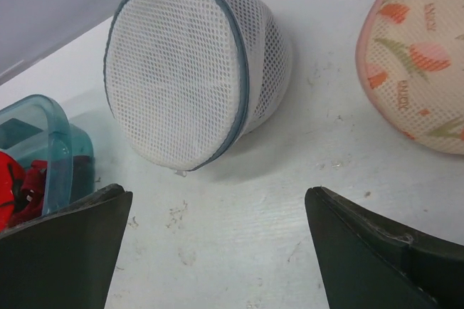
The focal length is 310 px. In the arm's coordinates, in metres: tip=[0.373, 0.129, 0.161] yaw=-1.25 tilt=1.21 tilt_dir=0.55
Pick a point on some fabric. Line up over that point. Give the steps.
Fabric: at (441, 47)
Going straight down, the gripper lands at: (307, 214)
Gap right in the image ~ 0.118 m
Gap up in the image ~ 0.115 m
Image right, in the arm's axes = (cos(yaw), sin(yaw)) = (cos(-1.25), sin(-1.25)) = (0.315, -0.949)
Image up, in the arm's axes = (-sin(yaw), cos(yaw)) = (0.949, 0.315)
Move = gap right * image right + gap up * image up = 0.118 * (0.315, -0.949) + 0.115 * (0.949, 0.315) = (0.146, -0.076) m
New position = tip + move = (0.373, 0.129) + (0.146, -0.076) = (0.519, 0.053) m
Distance to move = sqrt(0.146**2 + (-0.076)**2) = 0.165 m
Lined up before the move (within 0.02 m)? 0.165 >= 0.02, so no
